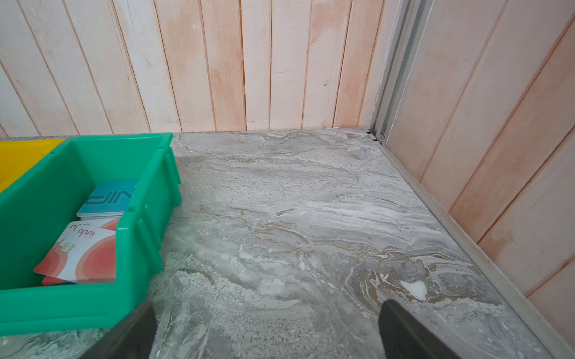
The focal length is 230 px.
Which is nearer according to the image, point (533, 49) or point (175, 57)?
point (533, 49)

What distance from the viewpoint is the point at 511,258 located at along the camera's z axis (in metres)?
0.29

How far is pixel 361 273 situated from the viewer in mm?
229

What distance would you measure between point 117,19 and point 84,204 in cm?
30.6

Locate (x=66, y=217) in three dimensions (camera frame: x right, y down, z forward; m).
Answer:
(-0.234, 0.037, 0.221)

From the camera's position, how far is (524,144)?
274mm

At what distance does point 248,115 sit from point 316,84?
0.482 ft

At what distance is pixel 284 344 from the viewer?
17.6cm

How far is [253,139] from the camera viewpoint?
421 mm

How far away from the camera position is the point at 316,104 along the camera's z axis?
481mm

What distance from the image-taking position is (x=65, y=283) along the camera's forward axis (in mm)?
183

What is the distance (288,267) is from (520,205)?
26.6 centimetres

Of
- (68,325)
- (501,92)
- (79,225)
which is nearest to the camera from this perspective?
(68,325)

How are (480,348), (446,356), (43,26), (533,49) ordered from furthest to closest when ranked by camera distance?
(43,26) > (533,49) > (480,348) > (446,356)

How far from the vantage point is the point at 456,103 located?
1.159 ft

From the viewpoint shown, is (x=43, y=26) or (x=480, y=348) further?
(x=43, y=26)

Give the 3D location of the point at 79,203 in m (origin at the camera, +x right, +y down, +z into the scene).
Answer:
(-0.239, 0.026, 0.241)

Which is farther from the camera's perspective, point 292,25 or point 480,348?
point 292,25

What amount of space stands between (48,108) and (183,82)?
27.0 centimetres

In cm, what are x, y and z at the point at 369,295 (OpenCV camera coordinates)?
(7.3, 9.7, 21.2)

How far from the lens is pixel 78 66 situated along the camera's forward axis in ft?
1.25

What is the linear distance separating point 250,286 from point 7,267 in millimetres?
194

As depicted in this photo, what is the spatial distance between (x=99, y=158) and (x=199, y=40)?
0.843 feet
